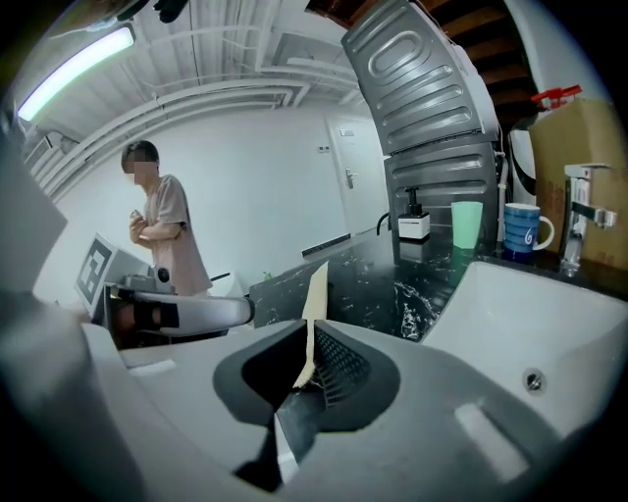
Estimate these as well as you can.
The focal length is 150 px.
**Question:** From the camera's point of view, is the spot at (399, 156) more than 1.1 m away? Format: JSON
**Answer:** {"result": false}

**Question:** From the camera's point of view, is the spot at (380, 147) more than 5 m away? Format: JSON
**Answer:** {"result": false}

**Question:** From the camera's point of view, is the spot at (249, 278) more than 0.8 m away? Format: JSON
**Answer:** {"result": true}

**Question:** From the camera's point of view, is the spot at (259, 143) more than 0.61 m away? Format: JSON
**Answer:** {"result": true}

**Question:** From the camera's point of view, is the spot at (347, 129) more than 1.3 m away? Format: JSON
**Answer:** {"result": true}

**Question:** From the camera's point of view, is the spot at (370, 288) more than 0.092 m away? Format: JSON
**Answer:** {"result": true}

